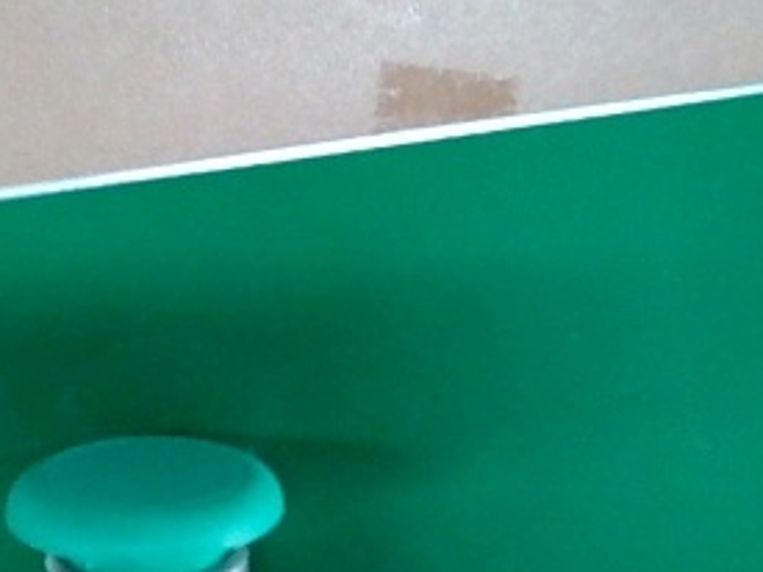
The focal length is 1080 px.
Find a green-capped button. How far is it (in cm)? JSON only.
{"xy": [148, 512], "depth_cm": 15.2}
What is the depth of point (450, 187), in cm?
16.0
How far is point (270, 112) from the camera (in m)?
0.227
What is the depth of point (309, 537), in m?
0.170
